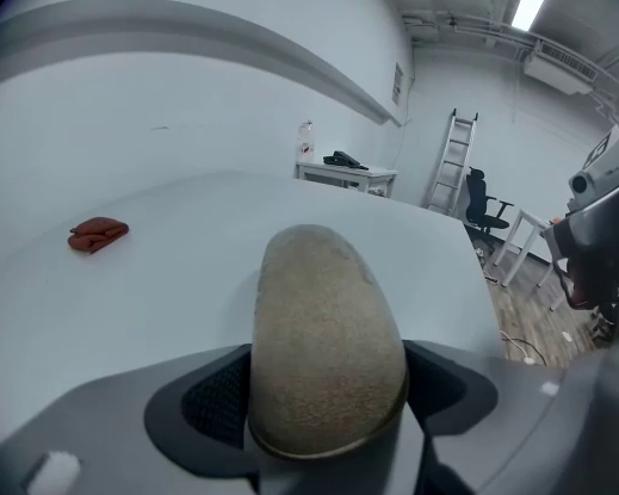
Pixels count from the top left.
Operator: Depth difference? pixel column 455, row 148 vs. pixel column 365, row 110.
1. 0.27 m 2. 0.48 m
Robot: 2
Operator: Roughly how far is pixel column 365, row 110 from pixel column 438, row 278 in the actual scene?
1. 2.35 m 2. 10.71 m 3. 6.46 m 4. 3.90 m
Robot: 1
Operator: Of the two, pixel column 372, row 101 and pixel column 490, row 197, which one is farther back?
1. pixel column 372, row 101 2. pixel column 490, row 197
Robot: 2
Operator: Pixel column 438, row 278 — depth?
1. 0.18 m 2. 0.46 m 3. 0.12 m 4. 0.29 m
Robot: 1
